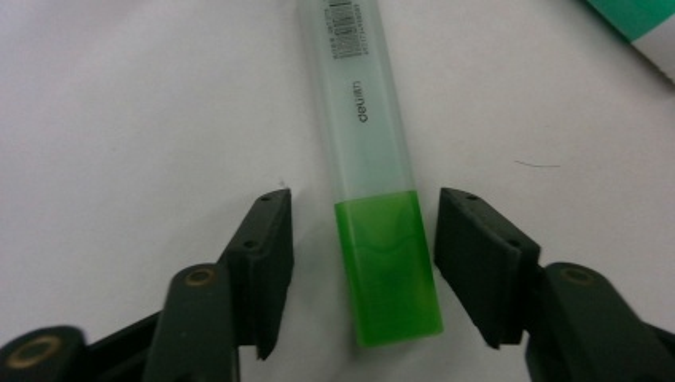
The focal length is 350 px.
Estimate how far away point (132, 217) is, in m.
0.11
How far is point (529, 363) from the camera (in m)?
0.07
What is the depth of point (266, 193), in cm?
11.1
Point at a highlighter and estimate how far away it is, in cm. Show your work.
Position in the image: (381, 228)
Edges: (331, 174), (407, 160)
Span in pixels = √((407 − 331)² + (174 − 160)²) = 77 px
Real span ≈ 2.3 cm
Depth = focal length × real span ÷ span in pixels = 350 × 2.3 ÷ 77 = 10.5 cm
